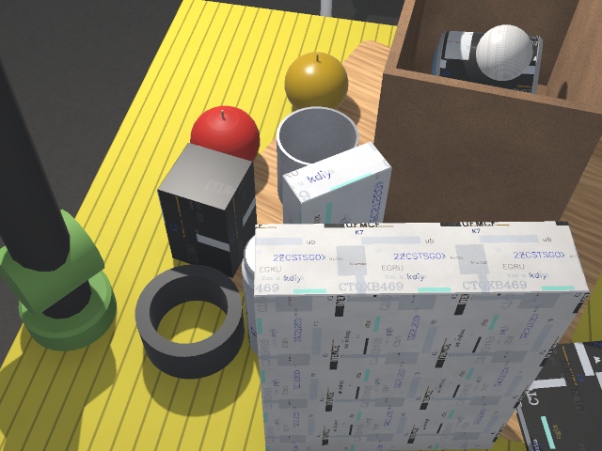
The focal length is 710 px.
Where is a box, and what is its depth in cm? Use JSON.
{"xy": [406, 329], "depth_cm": 47.2}
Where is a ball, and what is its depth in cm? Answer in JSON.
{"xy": [504, 53], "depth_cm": 71.4}
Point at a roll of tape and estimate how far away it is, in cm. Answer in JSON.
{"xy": [176, 294], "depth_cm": 73.2}
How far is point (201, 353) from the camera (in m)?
0.661
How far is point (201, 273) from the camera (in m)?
0.715
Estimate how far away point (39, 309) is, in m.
0.641
